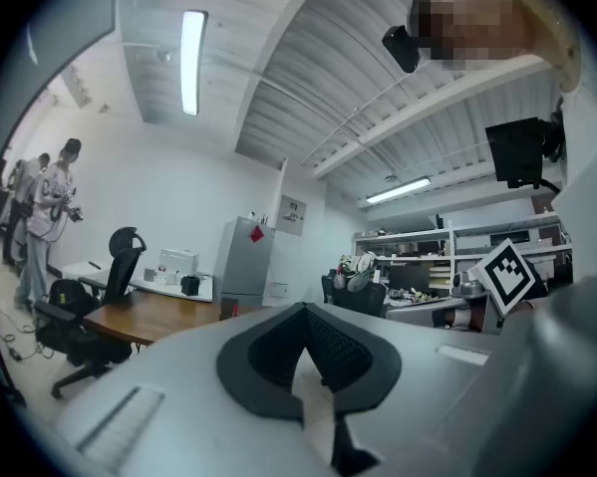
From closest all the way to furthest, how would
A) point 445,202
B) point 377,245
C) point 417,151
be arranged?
point 417,151, point 445,202, point 377,245

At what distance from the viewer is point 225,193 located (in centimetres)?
207.7

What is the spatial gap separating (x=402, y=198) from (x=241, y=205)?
3.530m

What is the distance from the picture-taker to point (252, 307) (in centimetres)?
106.2

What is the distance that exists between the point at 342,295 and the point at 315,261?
53.59 inches

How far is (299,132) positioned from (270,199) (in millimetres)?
1150

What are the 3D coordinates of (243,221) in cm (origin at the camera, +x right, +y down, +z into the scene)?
(-61.4, -18.7, 162.7)

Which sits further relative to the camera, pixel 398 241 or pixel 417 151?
pixel 398 241

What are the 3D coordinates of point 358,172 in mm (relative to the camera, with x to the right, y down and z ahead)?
(1154, -1276, 2630)

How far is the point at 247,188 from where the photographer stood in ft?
7.415

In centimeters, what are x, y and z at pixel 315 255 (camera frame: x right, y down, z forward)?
(29.9, 30.2, 264.3)

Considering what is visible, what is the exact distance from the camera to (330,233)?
10.123 ft

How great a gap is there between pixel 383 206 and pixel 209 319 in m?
4.103

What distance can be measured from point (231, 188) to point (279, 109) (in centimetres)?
131.8

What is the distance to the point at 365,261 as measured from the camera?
1.142 m

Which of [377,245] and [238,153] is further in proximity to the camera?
[377,245]

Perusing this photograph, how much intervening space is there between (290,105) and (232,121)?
895 millimetres

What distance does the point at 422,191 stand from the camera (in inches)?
104.92

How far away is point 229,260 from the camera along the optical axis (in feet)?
4.981

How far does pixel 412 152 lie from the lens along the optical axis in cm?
178.7

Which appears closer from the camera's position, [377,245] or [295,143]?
[295,143]

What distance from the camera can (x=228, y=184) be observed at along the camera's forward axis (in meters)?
2.108

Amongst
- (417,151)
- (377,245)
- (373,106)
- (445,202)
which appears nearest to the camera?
(373,106)
